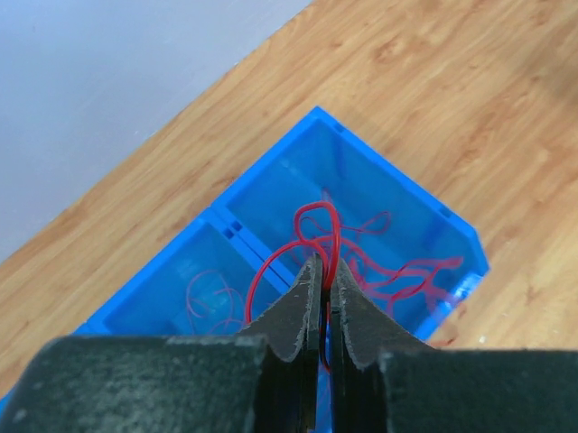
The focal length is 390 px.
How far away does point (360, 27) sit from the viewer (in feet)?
1.87

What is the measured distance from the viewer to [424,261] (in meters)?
0.44

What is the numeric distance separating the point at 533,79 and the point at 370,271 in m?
0.34

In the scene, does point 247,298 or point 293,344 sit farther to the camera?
point 247,298

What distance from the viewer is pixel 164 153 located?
55.6 cm

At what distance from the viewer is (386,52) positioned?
1.794 ft

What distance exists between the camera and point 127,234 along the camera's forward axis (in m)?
0.53

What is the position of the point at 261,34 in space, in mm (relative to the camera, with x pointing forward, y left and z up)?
(578, 39, 266)

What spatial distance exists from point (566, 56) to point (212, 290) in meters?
0.56

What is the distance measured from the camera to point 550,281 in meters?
0.41

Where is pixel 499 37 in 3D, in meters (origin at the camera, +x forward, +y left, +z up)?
(0.523, -0.298, 0.254)

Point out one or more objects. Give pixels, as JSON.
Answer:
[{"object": "red cable", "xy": [317, 216]}]

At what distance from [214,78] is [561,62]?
1.583 feet

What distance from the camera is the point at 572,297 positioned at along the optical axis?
0.40 m

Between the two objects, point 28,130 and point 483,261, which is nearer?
point 483,261

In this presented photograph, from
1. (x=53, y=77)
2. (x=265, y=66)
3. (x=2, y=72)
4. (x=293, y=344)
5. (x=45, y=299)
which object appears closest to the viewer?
(x=293, y=344)

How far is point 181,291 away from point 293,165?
7.23 inches

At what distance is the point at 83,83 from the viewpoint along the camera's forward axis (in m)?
0.45
